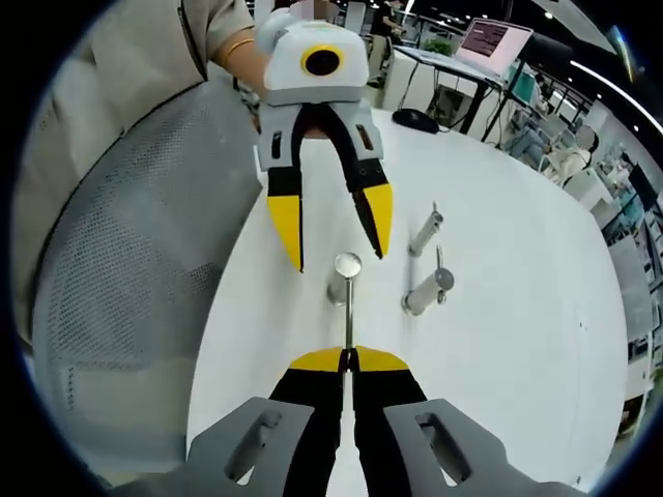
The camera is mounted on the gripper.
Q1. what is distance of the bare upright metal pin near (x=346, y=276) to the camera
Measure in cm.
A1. 15.0cm

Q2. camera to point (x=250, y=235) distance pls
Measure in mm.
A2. 232mm

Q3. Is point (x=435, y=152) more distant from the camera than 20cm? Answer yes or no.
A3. yes

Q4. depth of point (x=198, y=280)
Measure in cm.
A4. 22.7cm

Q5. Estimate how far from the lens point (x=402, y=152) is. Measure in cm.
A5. 35.1cm

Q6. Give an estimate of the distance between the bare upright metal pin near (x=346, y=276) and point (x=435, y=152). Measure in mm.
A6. 353mm

